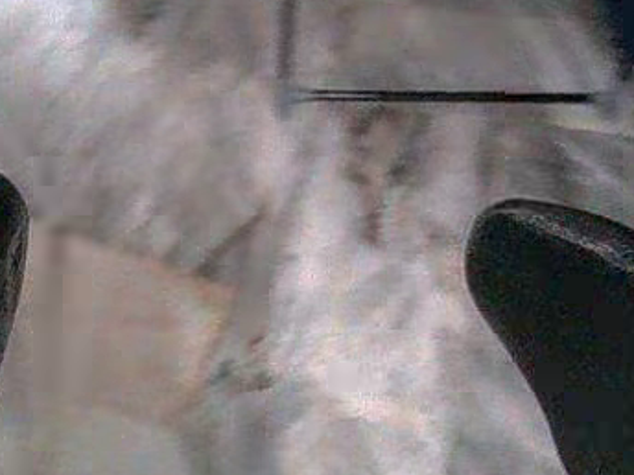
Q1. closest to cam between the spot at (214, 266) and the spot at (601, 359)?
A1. spot at (601, 359)

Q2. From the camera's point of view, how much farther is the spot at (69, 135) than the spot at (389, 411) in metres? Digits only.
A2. 0.195

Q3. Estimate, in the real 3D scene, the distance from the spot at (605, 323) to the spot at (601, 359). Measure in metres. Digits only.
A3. 0.004

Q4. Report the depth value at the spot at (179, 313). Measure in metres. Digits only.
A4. 0.921

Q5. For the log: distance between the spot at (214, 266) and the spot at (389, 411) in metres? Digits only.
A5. 0.279

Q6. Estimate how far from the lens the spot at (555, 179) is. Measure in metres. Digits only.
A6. 1.151

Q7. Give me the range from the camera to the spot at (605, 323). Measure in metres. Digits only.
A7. 0.083

